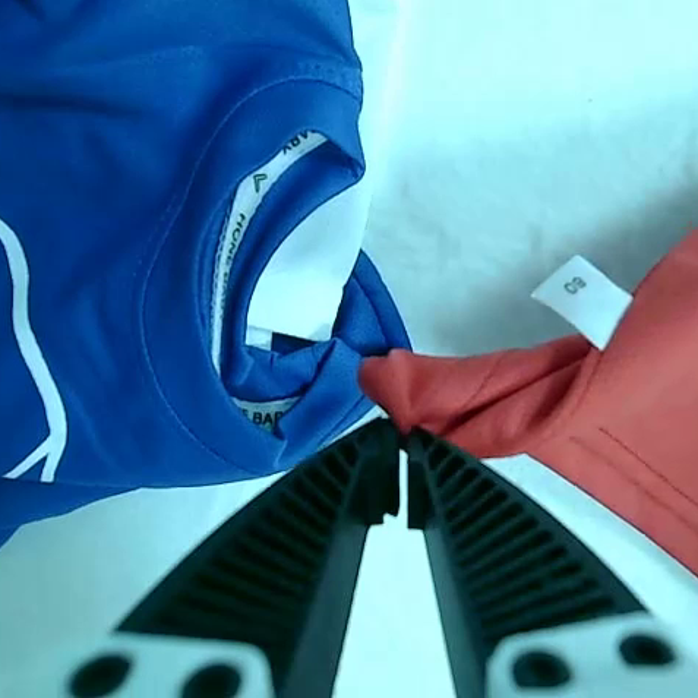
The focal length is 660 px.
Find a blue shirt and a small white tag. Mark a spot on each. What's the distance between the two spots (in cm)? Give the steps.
Blue shirt: pixel (123, 116), depth ~ 16.5 cm
Small white tag: pixel (596, 303), depth ~ 16.4 cm
Offset across the image ~ 12.6 cm
Depth offset = 16.5 - 16.4 = 0.1 cm
Distance = sqrt(offset across the image**2 + depth offset**2) = sqrt(12.6**2 + 0.1**2) = 12.6 cm
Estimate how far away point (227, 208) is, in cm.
16.0
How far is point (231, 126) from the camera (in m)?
0.162
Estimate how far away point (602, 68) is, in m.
0.191
